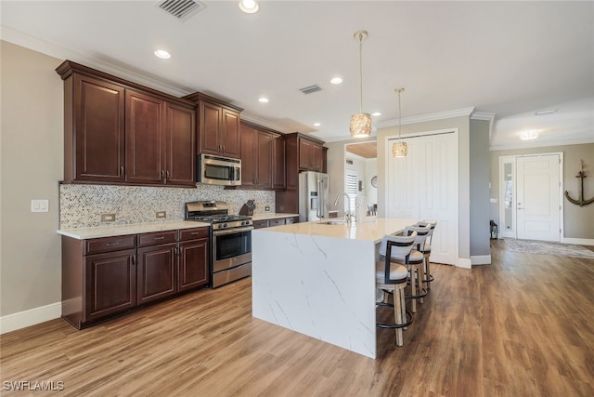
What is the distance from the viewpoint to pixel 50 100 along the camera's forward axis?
2697 millimetres

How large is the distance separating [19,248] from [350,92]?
4055 millimetres

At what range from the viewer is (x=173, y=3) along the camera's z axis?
6.82 ft

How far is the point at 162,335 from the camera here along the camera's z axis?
94.3 inches

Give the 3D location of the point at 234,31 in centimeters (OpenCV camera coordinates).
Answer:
(-56, -149, 242)

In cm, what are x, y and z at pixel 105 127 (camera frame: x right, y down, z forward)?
(-200, -73, 282)

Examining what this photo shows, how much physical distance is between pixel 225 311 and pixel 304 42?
2.82 meters

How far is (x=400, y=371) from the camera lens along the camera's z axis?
1.88 m

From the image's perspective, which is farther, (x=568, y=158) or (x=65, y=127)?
(x=568, y=158)

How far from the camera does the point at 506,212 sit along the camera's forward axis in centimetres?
752

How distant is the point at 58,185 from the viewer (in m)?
2.75

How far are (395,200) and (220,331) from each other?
155 inches

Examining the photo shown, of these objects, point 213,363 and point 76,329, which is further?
point 76,329

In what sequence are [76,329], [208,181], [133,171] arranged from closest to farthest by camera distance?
[76,329]
[133,171]
[208,181]

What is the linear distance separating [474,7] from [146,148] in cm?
346

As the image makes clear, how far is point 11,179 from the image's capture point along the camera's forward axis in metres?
2.46

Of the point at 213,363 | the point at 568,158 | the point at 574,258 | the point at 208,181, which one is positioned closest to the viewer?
the point at 213,363

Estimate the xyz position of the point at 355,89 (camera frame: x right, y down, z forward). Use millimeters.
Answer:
(790, -1478, 3689)

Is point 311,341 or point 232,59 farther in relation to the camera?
point 232,59

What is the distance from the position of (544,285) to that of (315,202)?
3.80 meters

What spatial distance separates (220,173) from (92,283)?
2.02 metres

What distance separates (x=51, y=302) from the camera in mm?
2701

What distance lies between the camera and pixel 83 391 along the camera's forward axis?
1.69m
